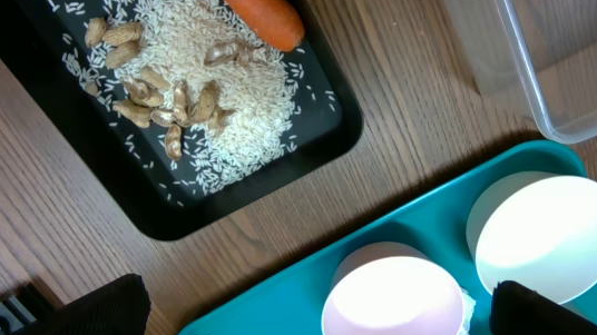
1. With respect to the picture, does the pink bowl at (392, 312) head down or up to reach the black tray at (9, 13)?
Up
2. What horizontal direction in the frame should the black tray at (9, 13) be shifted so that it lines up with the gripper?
Right
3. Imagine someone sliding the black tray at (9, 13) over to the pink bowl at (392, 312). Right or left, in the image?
Right
